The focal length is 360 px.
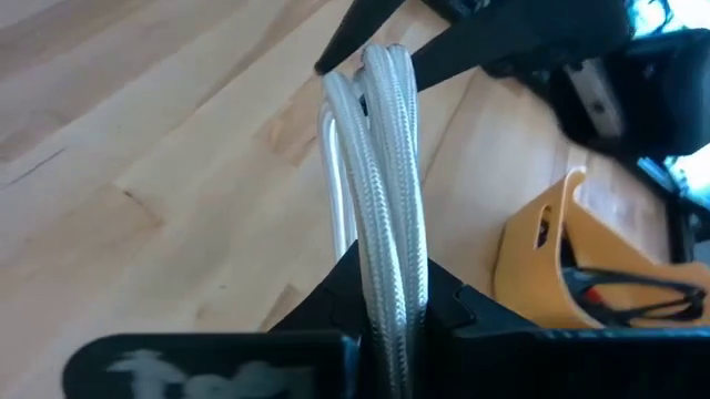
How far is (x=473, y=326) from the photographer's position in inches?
2.36

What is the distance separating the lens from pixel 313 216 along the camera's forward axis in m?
0.28

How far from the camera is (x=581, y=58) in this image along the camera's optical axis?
0.11m

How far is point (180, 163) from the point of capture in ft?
0.82

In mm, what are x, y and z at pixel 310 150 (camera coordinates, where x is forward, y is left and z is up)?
(301, 35, 40)

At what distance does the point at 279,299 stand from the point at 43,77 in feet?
0.70

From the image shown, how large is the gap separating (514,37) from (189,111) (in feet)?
0.77

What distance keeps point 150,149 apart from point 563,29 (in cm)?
24.5

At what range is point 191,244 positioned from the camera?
0.23 meters

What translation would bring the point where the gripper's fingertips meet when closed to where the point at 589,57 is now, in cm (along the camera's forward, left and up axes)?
(0.1, -6.3, 6.2)

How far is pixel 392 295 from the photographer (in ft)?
0.20

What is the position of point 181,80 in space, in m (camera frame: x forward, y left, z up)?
(0.277, 0.132, 0.091)

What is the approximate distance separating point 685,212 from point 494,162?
1.116 feet

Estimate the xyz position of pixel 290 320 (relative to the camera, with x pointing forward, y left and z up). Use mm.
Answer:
(63, 11, -21)

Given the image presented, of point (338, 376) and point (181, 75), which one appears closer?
point (338, 376)

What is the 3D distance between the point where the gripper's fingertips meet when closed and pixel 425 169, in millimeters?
250

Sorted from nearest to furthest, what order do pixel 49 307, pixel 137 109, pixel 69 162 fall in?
pixel 49 307 → pixel 69 162 → pixel 137 109

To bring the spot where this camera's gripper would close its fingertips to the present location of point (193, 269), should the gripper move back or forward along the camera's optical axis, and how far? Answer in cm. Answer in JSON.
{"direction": "forward", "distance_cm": 11.9}

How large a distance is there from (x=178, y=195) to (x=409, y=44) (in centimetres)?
31.0

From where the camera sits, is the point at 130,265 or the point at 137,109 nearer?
the point at 130,265

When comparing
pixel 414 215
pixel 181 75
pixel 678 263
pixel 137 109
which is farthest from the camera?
pixel 678 263

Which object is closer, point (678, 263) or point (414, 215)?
point (414, 215)

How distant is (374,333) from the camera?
6.1 cm

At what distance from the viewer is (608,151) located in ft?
0.49

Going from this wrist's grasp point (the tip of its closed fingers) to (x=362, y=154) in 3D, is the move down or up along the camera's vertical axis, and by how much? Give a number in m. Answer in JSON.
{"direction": "up", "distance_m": 0.027}

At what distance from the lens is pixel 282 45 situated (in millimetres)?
334

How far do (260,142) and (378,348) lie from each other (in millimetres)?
246
